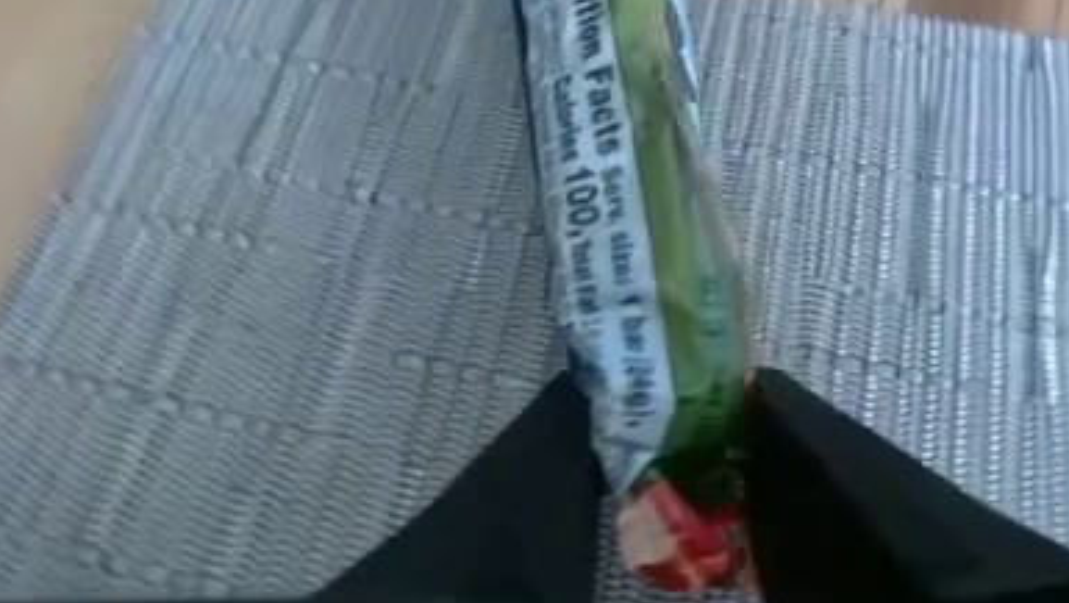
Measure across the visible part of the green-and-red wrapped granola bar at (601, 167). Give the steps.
Real size ≈ 1.8 cm
Endpoints: (540, 177), (702, 152)
Size in pixels = sqrt((702 - 540)^2 + (177 - 152)^2) = 164 px
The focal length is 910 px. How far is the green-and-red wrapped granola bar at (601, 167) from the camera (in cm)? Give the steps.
Depth = focal length * real size / size in pixels = 910 * 1.8 / 164 = 10.0 cm
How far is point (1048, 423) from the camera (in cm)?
11.9
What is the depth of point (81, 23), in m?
0.14
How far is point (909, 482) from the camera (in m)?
0.07
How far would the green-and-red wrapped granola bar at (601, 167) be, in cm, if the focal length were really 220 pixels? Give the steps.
Depth = focal length * real size / size in pixels = 220 * 1.8 / 164 = 2.4 cm
